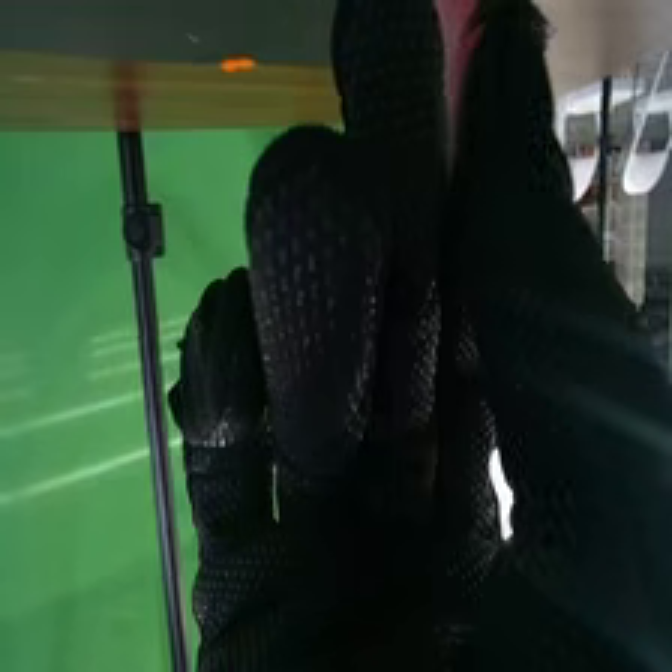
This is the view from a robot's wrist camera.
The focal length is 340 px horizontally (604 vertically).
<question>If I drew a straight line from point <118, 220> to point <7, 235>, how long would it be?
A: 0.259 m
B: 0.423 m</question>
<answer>A</answer>
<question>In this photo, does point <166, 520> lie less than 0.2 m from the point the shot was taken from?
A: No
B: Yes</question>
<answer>A</answer>
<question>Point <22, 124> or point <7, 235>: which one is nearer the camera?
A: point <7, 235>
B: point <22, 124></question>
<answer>B</answer>
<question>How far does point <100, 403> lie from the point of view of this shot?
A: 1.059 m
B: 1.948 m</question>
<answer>A</answer>
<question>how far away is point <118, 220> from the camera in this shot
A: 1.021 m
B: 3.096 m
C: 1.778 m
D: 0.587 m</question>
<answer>A</answer>
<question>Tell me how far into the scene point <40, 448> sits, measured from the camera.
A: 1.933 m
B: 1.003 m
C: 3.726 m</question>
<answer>B</answer>
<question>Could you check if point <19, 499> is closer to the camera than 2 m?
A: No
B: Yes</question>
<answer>B</answer>
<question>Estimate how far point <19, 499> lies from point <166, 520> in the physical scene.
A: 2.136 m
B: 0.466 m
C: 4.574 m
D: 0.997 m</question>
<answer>D</answer>
